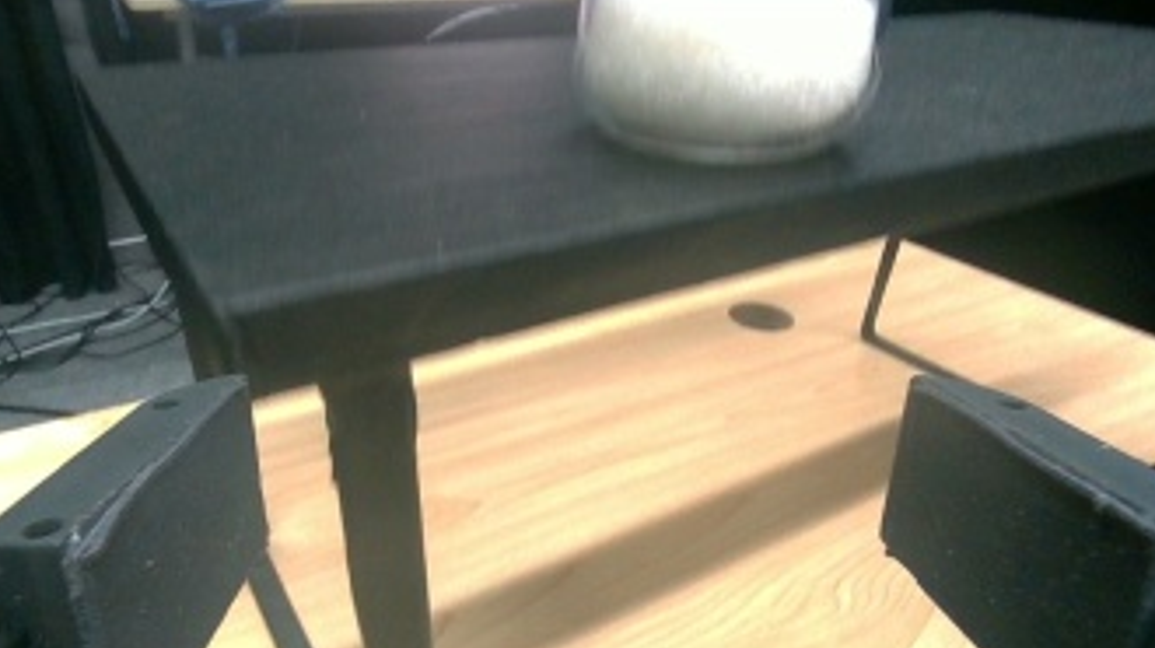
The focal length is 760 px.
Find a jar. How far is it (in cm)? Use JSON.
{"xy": [722, 71], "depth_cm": 13.6}
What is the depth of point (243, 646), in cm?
30.6
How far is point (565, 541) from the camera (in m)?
0.351
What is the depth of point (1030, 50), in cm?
29.4
